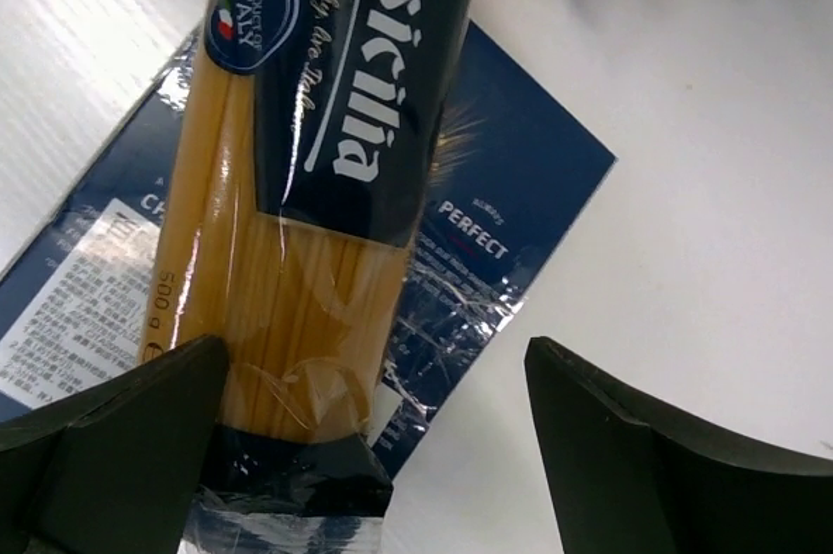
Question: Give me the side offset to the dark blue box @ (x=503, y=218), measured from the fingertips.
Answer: 4.4 centimeters right

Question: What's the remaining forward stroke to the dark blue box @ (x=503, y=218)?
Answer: about 6.1 centimeters

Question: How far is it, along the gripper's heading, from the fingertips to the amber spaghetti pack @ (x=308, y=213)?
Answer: about 2.7 centimeters

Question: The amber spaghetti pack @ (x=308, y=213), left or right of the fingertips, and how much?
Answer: 1.8 centimeters left

